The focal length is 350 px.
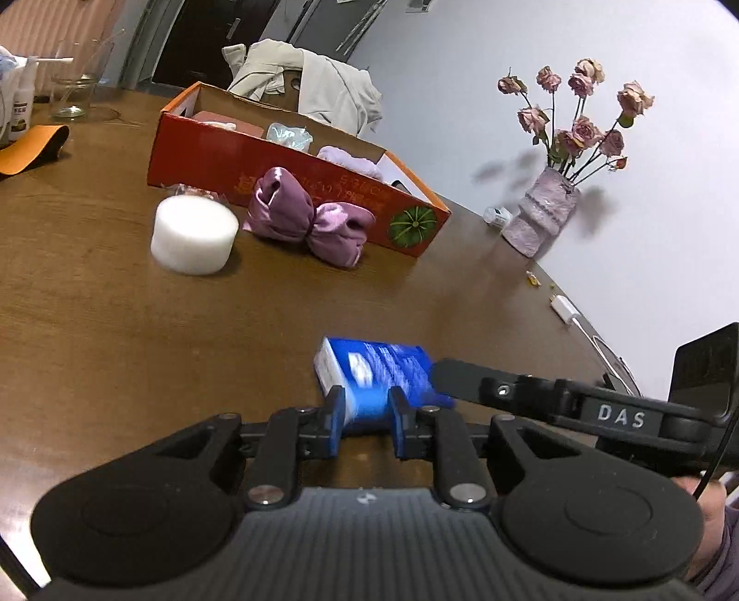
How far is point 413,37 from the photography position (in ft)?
5.404

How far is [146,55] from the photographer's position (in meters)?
2.419

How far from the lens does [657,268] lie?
595mm

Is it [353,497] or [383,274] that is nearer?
[353,497]

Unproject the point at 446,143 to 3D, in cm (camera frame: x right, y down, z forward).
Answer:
(33.0, -69.4, 130.6)

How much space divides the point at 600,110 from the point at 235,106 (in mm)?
975

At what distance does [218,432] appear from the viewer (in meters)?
0.084

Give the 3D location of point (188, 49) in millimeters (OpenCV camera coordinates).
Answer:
(-2259, -3259, 2970)

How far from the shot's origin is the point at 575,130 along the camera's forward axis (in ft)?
2.005

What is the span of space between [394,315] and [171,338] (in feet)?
0.611

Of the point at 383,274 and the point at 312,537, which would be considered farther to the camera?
the point at 383,274

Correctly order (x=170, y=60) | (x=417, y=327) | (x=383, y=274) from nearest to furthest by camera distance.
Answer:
(x=417, y=327)
(x=383, y=274)
(x=170, y=60)

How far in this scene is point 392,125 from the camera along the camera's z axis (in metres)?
1.693

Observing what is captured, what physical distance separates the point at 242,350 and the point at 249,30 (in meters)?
4.782

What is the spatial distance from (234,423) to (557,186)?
89.6 cm

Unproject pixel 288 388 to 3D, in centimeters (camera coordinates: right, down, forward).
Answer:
(-4.4, 4.5, 18.6)

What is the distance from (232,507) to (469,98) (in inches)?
60.58

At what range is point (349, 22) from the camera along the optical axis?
2199 mm

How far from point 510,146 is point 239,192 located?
105.0cm

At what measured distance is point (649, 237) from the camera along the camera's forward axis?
24.25 inches

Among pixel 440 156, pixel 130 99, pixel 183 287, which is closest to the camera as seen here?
pixel 183 287

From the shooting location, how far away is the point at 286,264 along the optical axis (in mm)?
273
